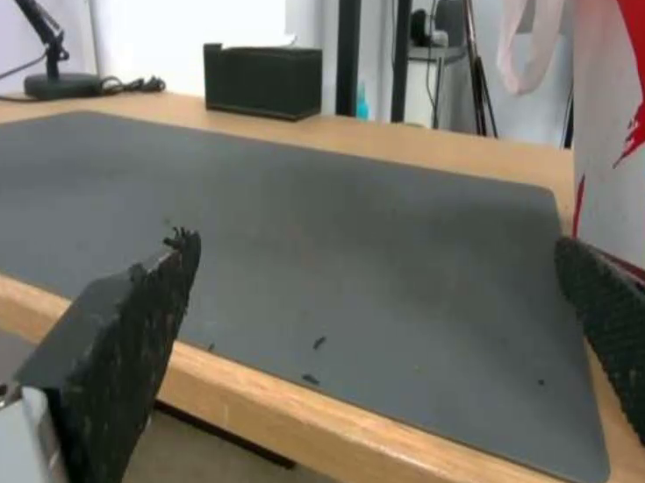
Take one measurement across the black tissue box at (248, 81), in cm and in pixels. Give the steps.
Actual span ≈ 23.1 cm
Endpoints: (204, 80), (321, 84)
Span in the image = √((321 - 204)² + (84 - 80)²) = 117 px
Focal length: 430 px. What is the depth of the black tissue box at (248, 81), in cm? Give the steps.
Depth = focal length × actual span / span in the image = 430 × 23.1 / 117 = 84.9 cm
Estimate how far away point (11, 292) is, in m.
0.322
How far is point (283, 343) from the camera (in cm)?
27.2
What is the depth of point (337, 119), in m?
0.833
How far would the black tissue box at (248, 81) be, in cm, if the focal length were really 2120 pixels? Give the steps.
Depth = focal length × actual span / span in the image = 2120 × 23.1 / 117 = 418.6 cm
